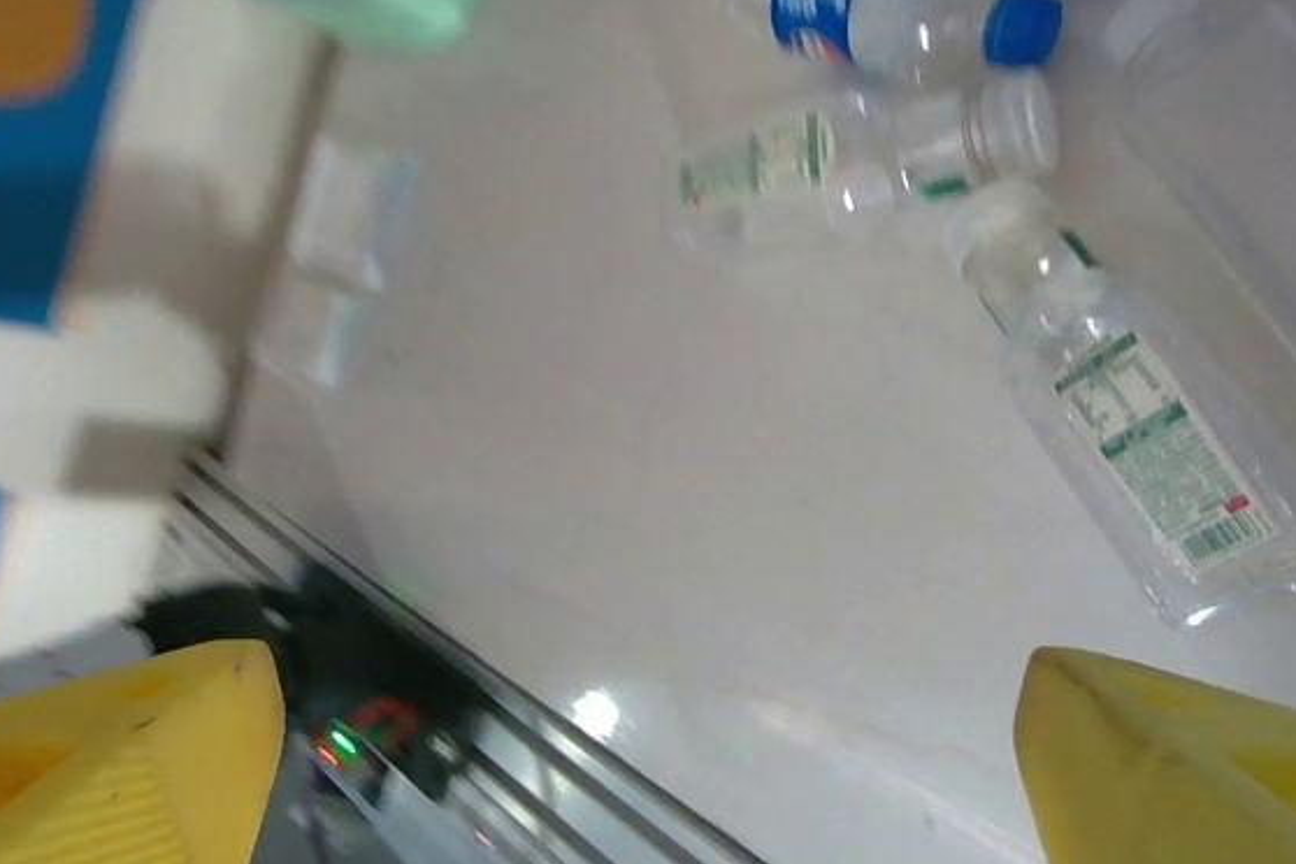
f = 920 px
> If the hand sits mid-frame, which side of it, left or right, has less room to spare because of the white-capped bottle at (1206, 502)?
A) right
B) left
A)
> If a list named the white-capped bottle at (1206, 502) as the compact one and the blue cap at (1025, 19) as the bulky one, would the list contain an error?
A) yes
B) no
A)
